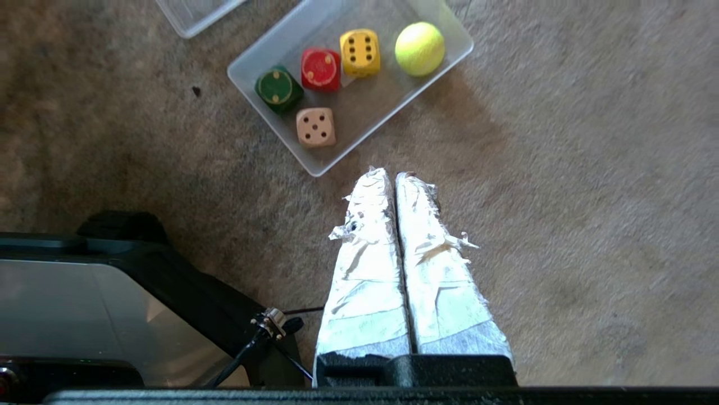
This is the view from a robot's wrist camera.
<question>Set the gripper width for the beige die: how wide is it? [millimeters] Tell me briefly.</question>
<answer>roughly 51 mm</answer>
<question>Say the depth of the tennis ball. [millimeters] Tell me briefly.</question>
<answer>About 467 mm from the camera.</answer>
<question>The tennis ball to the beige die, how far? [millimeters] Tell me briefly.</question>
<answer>About 172 mm, straight-line.</answer>
